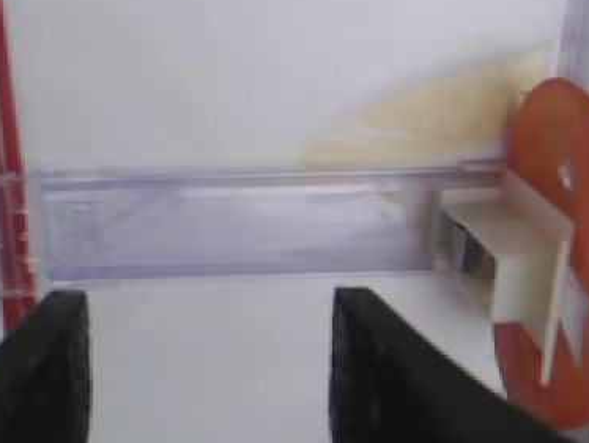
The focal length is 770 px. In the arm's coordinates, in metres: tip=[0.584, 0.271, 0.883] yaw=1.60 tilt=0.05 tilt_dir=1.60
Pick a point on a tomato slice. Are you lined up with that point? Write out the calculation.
Tomato slice: at (563, 144)
Going straight down, the gripper lands at: (185, 124)
Offset right in the image: about 0.093 m
Offset up in the image: about 0.004 m
Image right, in the arm's axes = (cos(yaw), sin(yaw)) = (cos(1.60), sin(1.60)) = (-0.029, 1.000)
Image up, in the arm's axes = (-sin(yaw), cos(yaw)) = (-1.000, -0.029)
Move = offset right * image right + offset up * image up = 0.093 * (-0.029, 1.000) + 0.004 * (-1.000, -0.029) = (-0.007, 0.093) m
Goal = tip + move = (0.584, 0.271) + (-0.007, 0.093) = (0.577, 0.364) m
Length of the move = sqrt((-0.007)^2 + 0.093^2) = 0.093 m
Lined up (within 0.02 m)? 0.093 >= 0.02, so no
